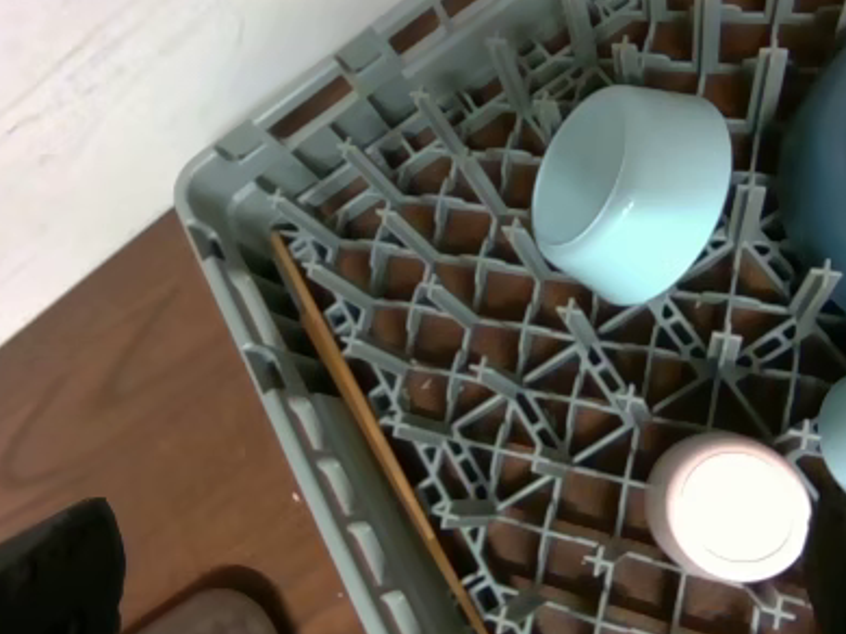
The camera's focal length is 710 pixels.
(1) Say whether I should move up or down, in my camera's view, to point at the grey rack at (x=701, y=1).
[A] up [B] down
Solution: A
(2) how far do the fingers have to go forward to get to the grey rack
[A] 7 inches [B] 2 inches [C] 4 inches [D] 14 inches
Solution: D
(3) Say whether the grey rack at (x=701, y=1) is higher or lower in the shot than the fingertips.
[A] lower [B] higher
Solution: B
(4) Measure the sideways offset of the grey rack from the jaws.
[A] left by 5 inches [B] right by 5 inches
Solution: B
